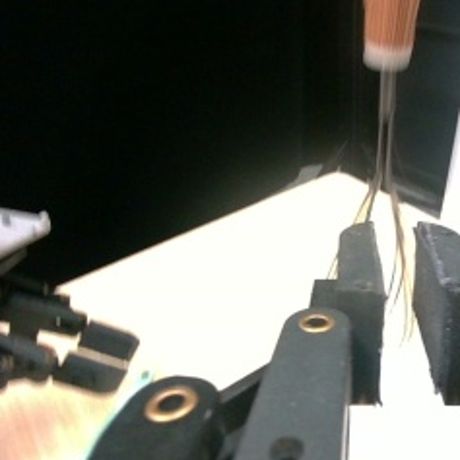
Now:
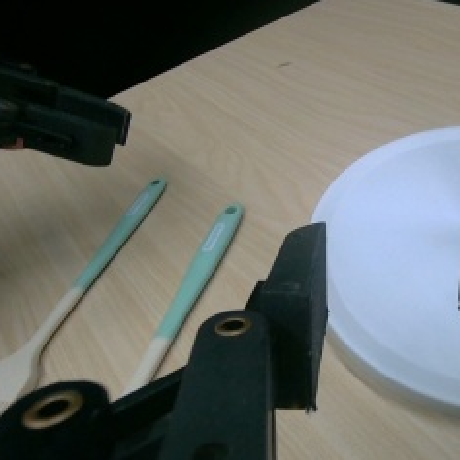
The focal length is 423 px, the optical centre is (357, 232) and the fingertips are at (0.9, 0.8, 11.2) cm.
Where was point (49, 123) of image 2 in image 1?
[78, 366]
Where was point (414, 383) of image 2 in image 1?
out of view
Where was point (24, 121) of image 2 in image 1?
[62, 367]
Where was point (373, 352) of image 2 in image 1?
out of view
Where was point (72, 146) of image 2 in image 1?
[92, 384]
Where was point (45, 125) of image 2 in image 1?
[75, 368]
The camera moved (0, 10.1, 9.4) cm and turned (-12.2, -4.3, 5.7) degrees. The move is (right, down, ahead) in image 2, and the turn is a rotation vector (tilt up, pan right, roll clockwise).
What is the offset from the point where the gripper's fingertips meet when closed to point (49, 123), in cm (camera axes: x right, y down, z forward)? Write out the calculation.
In image 1: (78, 366)
Lens distortion: small
With the camera's turn undone = (78, 366) rotated by (12.2, 4.3, -5.7) degrees = (142, 291)
Shift in y = 291 - 123 = 168 px
Pixels from centre = 291 - 232 = 59 px
Depth = (focal length × move down - pixels from centre × move ahead) / shift = (423 × 10.1 - 59 × 9.4) / 168 = (4272.3 - 554.6) / 168 = 3717.7 / 168 = 22.1 cm
Right of the camera ≈ -16.3 cm
Down from the camera ≈ -5.8 cm
From the fingertips = (right, down, depth) - fingertips = (-16.3, -5.8, 22.1) - (0.9, 0.8, 11.2) = (-17.2, -6.6, 10.9) cm
Between the fingers? no
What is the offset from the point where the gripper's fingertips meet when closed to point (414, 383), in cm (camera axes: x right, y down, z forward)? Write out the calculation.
In image 1: out of view, so can't triangulate
Depth by eye ≈ 18.9 cm
Right of the camera = (x - centre x) × depth / focal length = (414 - 357) × 18.9 / 423 = 2.5 cm
Down from the camera = (y - centre y) × depth / focal length = (383 - 232) × 18.9 / 423 = 6.7 cm
From the fingertips = (right, down, depth) - fingertips = (2.5, 6.7, 18.9) - (0.9, 0.8, 11.2) = (1.6, 5.9, 7.7) cm
Between the fingers? no
